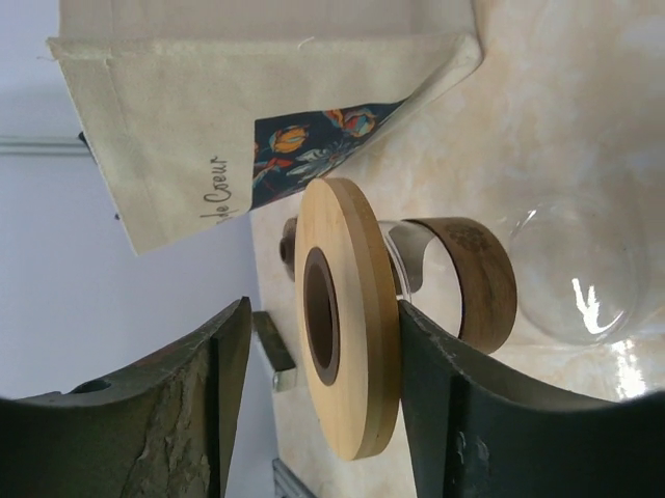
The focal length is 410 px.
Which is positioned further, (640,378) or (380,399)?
(640,378)

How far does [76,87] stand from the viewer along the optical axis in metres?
0.218

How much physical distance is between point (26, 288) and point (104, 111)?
2.432ft

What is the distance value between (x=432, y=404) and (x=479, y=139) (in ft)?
0.768

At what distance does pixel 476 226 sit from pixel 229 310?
0.411 ft

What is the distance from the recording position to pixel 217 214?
1.131ft

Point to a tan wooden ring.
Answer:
(348, 322)

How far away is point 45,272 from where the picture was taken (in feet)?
2.636

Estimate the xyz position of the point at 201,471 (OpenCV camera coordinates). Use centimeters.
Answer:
(-2.9, 4.8, 8.9)

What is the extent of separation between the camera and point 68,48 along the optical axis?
0.200 meters

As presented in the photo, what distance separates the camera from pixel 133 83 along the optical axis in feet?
0.745

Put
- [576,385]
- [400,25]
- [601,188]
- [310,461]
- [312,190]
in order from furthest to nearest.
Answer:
[310,461] → [400,25] → [576,385] → [601,188] → [312,190]

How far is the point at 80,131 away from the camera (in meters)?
0.800

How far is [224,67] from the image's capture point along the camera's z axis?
0.238 meters

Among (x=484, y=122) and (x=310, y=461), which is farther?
(x=310, y=461)

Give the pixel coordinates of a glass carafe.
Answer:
(577, 270)

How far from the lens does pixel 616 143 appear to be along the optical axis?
0.660 feet

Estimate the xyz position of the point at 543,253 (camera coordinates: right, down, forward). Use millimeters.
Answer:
(127, 1, 244)

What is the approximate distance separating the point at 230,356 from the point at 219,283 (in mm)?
845
